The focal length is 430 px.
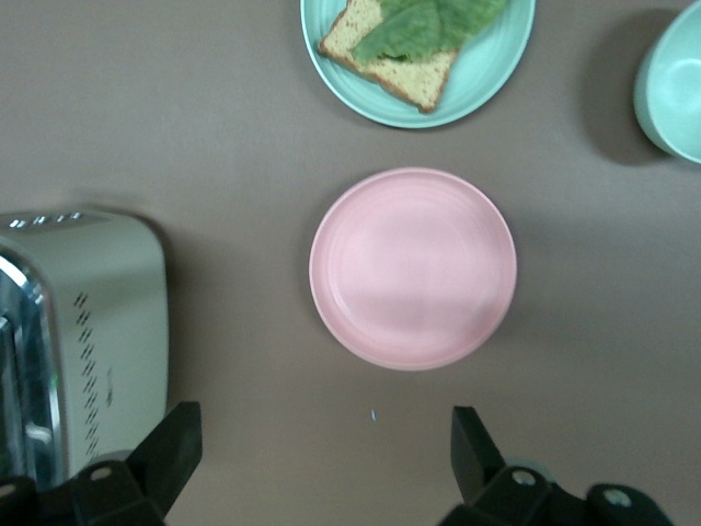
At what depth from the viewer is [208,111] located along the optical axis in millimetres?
405

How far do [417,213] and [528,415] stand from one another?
0.254 metres

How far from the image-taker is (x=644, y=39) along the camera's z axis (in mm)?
376

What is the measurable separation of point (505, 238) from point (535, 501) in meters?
0.339

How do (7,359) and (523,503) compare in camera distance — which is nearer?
(523,503)

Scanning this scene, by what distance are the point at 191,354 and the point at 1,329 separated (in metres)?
0.206

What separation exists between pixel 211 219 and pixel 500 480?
1.259 ft

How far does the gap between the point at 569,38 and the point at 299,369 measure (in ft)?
1.355

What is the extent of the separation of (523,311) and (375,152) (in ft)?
0.723

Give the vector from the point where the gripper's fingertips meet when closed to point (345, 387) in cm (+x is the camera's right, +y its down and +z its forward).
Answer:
(0.1, 6.8, 29.8)

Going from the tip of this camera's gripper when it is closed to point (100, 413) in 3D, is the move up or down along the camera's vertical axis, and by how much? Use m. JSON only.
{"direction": "down", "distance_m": 0.052}

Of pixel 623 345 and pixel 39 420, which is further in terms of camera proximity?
pixel 623 345

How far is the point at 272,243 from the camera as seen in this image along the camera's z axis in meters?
0.431

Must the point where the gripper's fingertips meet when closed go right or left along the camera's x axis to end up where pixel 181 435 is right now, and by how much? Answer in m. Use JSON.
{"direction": "left", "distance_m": 0.044}

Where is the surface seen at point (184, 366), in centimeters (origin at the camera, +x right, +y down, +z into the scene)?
(-18.6, 10.8, 46.3)

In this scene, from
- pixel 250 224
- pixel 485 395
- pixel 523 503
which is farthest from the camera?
pixel 485 395

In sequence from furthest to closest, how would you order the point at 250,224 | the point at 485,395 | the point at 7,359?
1. the point at 485,395
2. the point at 250,224
3. the point at 7,359

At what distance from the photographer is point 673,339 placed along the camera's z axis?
1.424 ft

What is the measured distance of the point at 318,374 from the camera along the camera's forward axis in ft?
1.509

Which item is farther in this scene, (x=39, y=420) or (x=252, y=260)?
(x=252, y=260)

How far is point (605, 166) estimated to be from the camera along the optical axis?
40.1cm

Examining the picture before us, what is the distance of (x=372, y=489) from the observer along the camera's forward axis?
48.7 cm

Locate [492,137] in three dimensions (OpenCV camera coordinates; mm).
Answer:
(131, -123, 400)

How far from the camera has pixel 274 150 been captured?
411 mm

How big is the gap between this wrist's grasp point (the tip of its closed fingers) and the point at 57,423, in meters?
0.232

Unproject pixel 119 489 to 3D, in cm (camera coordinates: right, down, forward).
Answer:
(-5.4, 5.2, 9.8)

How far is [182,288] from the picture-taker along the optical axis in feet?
1.459
